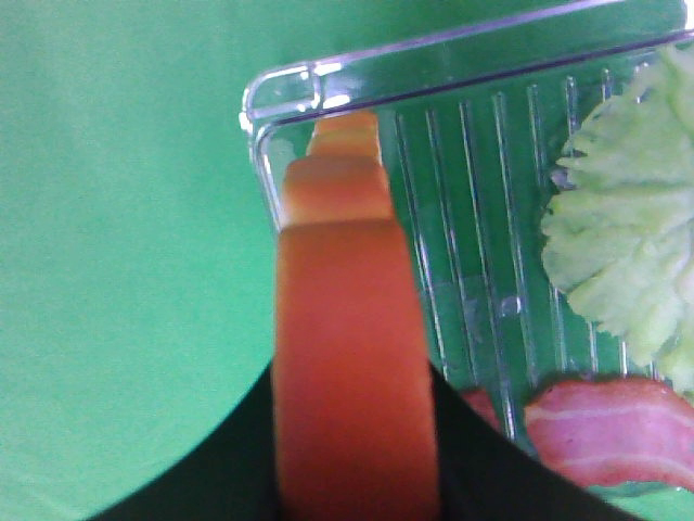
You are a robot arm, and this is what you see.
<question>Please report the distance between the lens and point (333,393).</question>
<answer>6.3 centimeters</answer>
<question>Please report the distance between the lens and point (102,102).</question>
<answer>18.8 centimeters</answer>
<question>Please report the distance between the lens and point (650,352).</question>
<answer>19.1 centimeters</answer>
